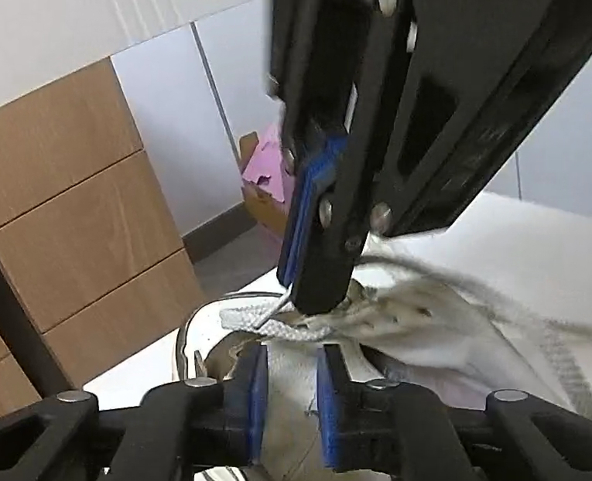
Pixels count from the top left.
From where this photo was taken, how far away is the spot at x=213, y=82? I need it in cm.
Approximately 125.1 cm.

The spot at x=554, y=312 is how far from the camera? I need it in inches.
It's about 13.0 in away.

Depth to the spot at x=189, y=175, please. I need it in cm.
It's 132.0 cm away.

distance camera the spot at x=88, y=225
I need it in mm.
Close to 733 mm.

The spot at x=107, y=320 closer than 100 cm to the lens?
yes

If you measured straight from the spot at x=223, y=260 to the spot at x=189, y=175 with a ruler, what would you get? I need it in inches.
The distance is about 8.3 in.

